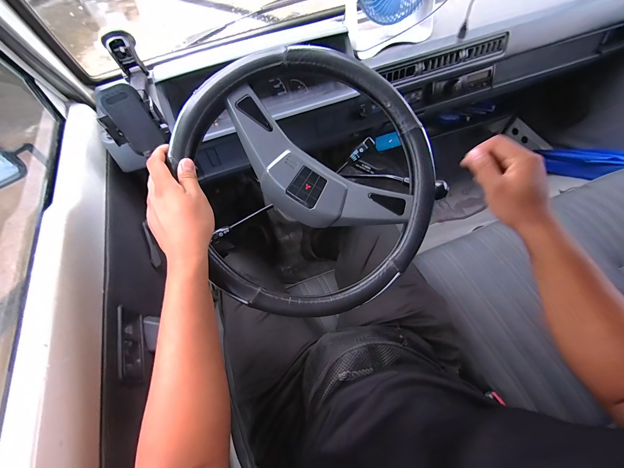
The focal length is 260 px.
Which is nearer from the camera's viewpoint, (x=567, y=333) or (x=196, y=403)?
(x=196, y=403)

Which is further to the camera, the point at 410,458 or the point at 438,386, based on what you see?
the point at 438,386

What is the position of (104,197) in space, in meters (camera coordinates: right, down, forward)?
(-0.366, -0.065, 0.466)

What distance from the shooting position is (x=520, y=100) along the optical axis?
108.7 centimetres

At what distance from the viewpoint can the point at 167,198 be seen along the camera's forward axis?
12.64 inches

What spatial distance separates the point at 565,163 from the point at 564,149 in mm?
74

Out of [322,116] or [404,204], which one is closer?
[404,204]

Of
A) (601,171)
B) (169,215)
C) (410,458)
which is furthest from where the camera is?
(601,171)

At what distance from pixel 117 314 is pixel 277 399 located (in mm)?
283

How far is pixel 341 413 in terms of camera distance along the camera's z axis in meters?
0.339

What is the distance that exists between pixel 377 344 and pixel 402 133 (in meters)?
0.330

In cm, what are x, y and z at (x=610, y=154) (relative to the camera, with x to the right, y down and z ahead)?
(94.8, -25.2, 83.5)

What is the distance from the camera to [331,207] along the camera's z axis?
0.421 m

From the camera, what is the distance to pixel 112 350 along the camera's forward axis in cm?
36.2

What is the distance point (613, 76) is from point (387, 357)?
45.39 inches

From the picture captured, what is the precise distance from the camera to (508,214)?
0.341 meters

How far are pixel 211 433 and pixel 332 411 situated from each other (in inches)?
6.17

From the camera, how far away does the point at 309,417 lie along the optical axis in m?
0.399

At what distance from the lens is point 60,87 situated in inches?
18.41

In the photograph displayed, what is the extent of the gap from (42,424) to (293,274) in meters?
0.823

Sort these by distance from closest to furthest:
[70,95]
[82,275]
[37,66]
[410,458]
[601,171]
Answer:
[410,458] → [82,275] → [37,66] → [70,95] → [601,171]

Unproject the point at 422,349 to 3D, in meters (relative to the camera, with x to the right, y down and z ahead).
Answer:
(0.184, 0.192, 0.440)

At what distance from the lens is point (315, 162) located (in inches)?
16.52
